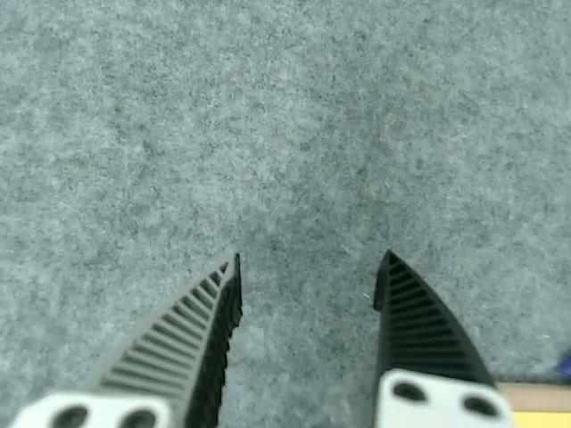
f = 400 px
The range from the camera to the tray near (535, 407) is 16 cm.
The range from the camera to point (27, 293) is 14 cm.
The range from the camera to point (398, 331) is 10 cm.
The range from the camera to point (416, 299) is 11 cm.
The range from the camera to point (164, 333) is 9 cm.
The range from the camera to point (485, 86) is 18 cm.
